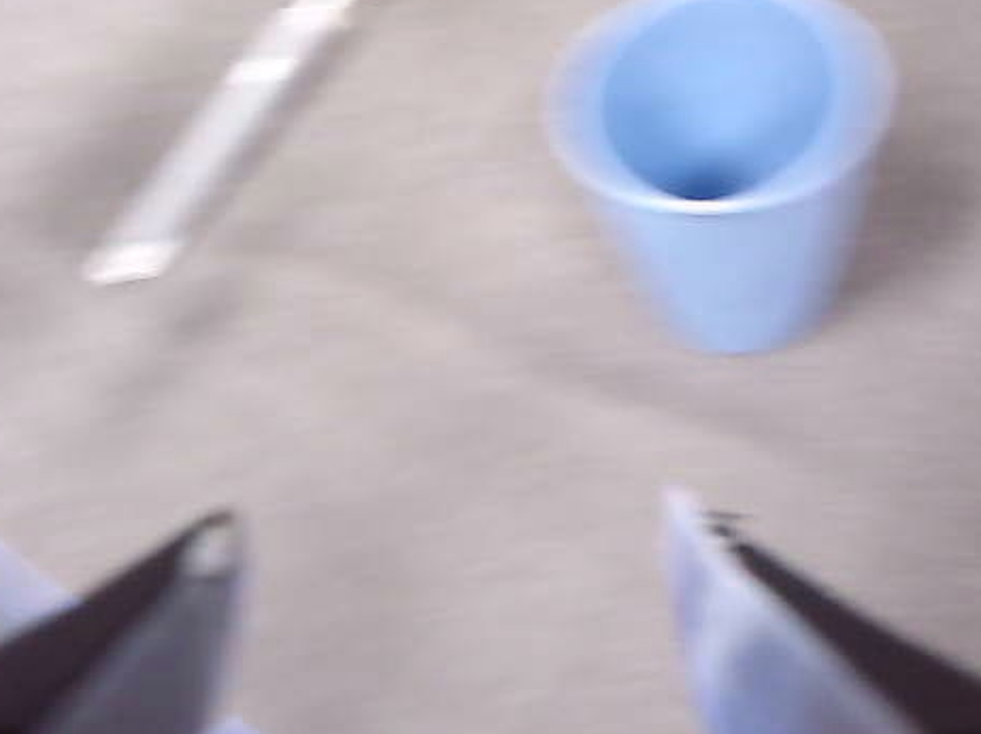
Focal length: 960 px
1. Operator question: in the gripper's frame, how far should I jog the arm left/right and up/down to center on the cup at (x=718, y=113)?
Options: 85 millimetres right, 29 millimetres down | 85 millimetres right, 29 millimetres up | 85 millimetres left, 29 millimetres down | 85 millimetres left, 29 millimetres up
85 millimetres right, 29 millimetres up
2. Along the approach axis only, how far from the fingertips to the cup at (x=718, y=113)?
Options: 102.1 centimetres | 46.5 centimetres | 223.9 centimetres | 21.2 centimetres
21.2 centimetres
